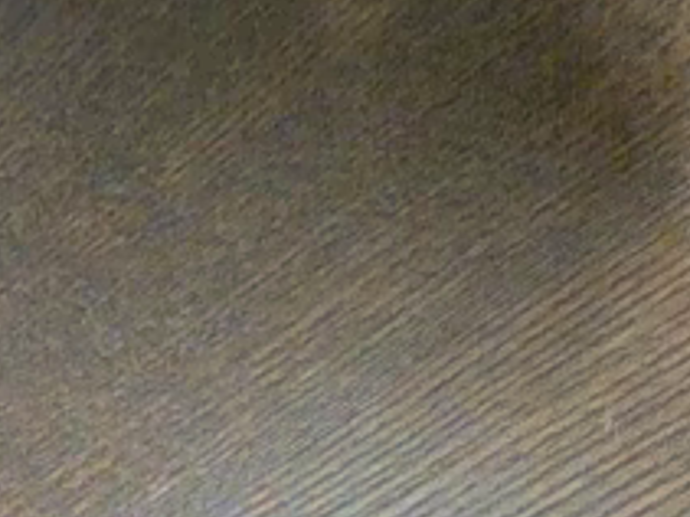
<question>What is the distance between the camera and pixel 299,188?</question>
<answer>Approximately 18.1 centimetres.</answer>
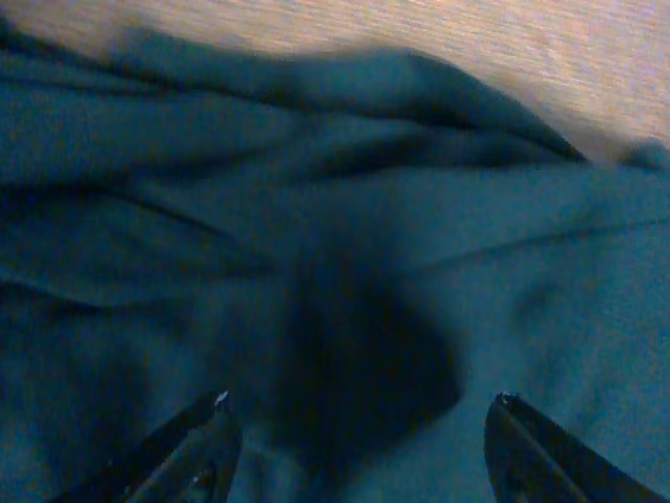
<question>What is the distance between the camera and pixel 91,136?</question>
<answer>Approximately 14.5 centimetres.</answer>
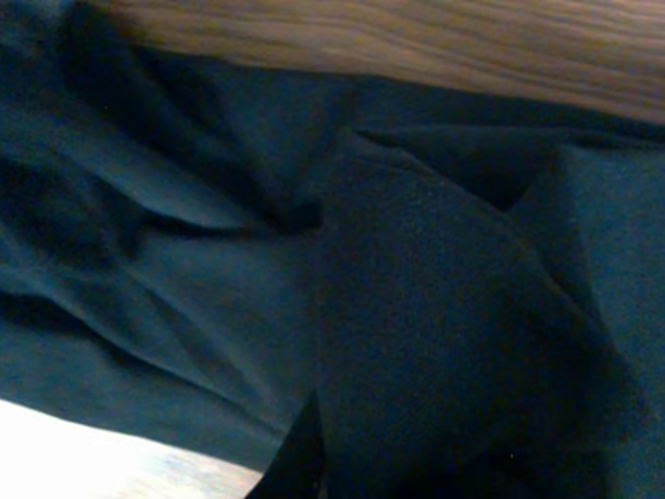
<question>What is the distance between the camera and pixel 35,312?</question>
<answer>Approximately 23.7 centimetres.</answer>
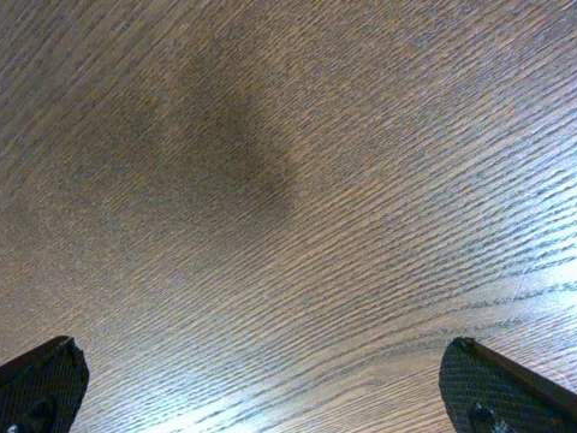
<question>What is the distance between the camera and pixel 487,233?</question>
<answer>Approximately 15.2 centimetres.</answer>
